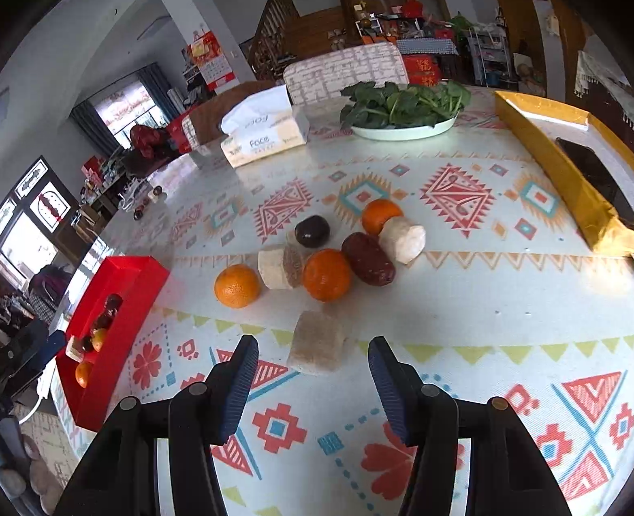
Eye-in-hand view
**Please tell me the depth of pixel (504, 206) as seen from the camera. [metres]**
0.172

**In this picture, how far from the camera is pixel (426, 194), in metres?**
0.212

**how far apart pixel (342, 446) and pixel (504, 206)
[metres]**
0.224

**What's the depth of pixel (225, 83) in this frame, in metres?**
2.013

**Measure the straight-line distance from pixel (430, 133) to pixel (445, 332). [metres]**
0.257

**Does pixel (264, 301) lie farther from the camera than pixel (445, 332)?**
yes

